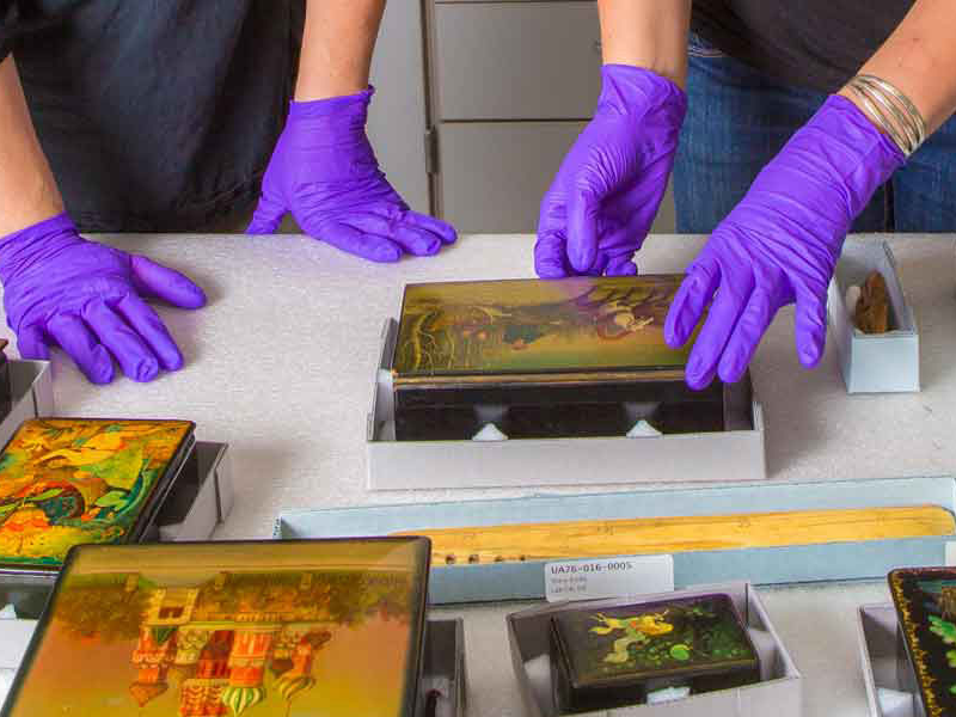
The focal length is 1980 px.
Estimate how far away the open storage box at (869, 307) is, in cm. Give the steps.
Edges: (867, 240), (877, 394)
True size ≈ 9.7 cm
Size in the image = √((877 − 867)² + (394 − 240)²) = 154 px
Distance = focal length × true size / size in the image = 1980 × 9.7 / 154 = 124.7 cm
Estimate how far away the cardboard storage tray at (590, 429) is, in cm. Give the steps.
Edges: (370, 411), (762, 411)
True size ≈ 22.2 cm
Size in the image = 762 − 370 = 392 px
Distance = focal length × true size / size in the image = 1980 × 22.2 / 392 = 112.1 cm
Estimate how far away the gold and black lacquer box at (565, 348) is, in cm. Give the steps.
Edges: (385, 399), (752, 387)
True size ≈ 20.9 cm
Size in the image = √((752 − 385)² + (399 − 387)²) = 367 px
Distance = focal length × true size / size in the image = 1980 × 20.9 / 367 = 112.8 cm
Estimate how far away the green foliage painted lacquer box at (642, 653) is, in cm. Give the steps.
Edges: (550, 666), (750, 634)
True size ≈ 9.0 cm
Size in the image = √((750 − 550)² + (666 − 634)²) = 203 px
Distance = focal length × true size / size in the image = 1980 × 9.0 / 203 = 87.8 cm
